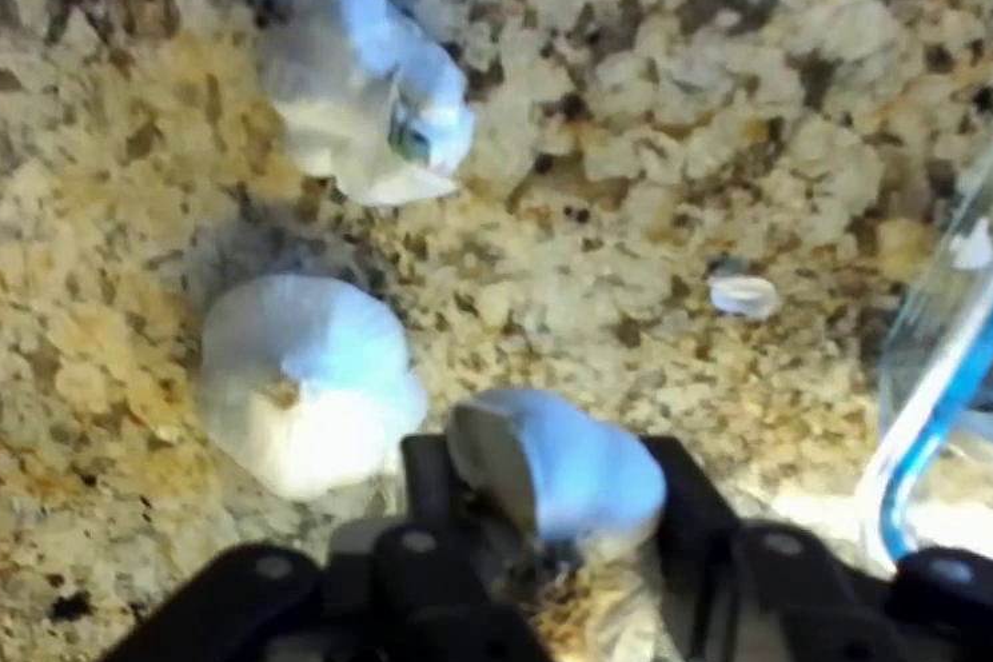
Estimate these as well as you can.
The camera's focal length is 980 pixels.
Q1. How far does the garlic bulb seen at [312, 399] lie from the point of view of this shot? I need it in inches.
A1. 9.4 inches

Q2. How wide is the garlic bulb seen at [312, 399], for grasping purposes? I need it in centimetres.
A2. 5.9 centimetres

